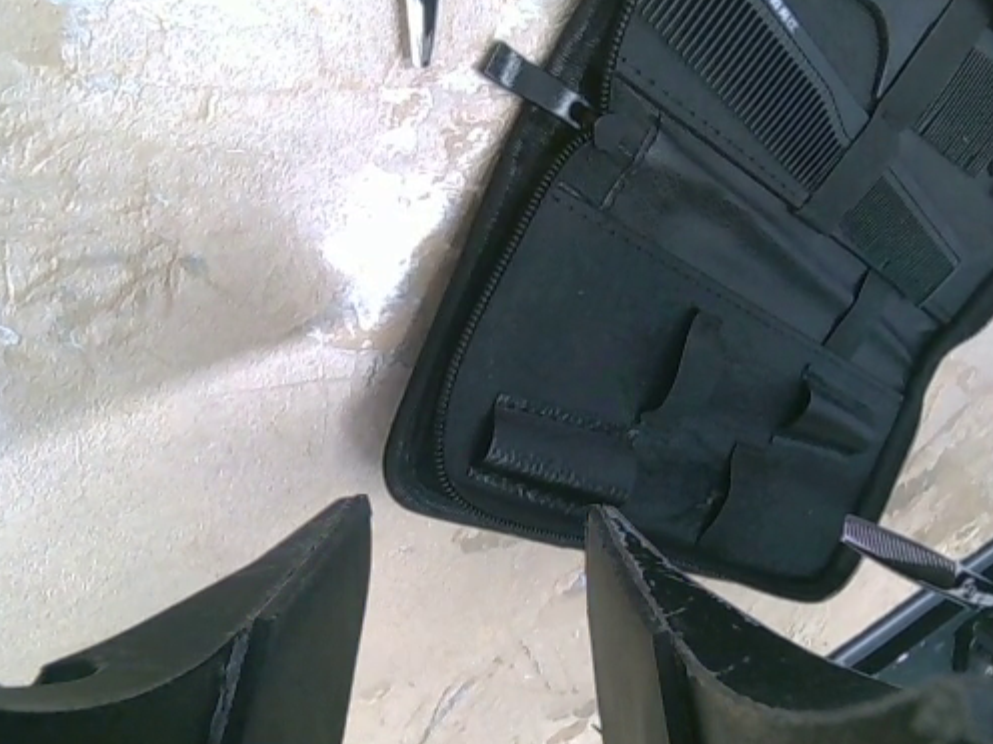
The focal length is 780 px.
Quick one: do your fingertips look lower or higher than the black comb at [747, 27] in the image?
The fingertips are lower in the image.
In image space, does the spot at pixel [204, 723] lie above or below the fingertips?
In the picture, the spot at pixel [204, 723] is below the fingertips.
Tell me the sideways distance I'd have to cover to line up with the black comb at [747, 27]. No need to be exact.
Relative to the jaws, the side-to-side position of the black comb at [747, 27] is 7 centimetres to the right.
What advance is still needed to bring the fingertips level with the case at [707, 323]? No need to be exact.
The approach-axis offset between the TCP and the case at [707, 323] is 10 centimetres.
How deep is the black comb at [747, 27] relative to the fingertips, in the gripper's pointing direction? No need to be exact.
The black comb at [747, 27] lies ahead of the gripper tips, along the gripper axis, by 12 centimetres.
